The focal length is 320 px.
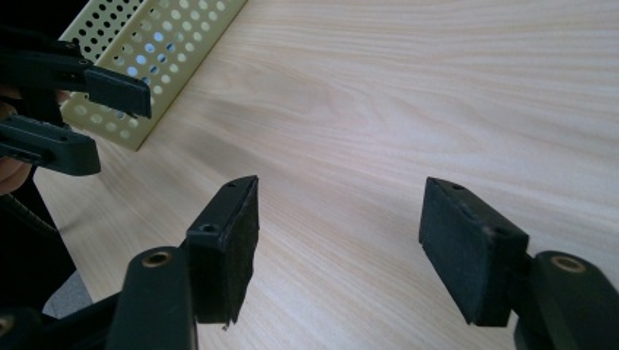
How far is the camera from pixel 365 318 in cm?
16.2

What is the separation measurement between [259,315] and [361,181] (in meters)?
0.104

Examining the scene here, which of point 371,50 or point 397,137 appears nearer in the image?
point 397,137

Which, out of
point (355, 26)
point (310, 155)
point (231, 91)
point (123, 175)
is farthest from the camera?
point (123, 175)

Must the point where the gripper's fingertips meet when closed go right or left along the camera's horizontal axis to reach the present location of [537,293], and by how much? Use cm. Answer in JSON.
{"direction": "right", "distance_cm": 3.5}

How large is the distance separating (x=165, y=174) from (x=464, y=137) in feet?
0.875

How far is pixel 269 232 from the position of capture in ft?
0.710

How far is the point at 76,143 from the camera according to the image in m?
0.150

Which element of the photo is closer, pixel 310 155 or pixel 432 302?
pixel 432 302

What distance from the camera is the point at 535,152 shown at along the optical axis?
154 millimetres

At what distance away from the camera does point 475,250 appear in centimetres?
7.2

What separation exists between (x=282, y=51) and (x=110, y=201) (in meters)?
0.247

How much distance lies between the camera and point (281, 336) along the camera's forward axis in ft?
0.594

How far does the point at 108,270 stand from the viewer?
293mm

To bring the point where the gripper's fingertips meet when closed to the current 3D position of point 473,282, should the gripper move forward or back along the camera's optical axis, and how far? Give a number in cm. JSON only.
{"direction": "back", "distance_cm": 3.9}

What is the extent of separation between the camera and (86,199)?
377 millimetres

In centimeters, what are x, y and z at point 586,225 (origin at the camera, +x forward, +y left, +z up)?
(13.3, -11.7, -2.1)

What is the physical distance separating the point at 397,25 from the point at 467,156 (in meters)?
0.123

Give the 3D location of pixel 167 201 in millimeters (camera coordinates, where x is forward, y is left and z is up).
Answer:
(292, 131, -25)

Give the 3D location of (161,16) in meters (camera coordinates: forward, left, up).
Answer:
(0.322, 0.151, 0.162)

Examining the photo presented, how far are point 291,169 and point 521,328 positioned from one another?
17.9cm

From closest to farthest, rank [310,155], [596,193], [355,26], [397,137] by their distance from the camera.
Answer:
[596,193] → [397,137] → [310,155] → [355,26]

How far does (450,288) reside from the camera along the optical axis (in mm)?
84

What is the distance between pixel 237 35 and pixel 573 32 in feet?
0.991

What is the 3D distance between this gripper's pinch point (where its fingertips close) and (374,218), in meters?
0.078

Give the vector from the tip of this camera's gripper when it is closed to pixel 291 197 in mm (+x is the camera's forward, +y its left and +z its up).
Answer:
(107, 21, -9)

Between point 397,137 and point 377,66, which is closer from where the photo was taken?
point 397,137
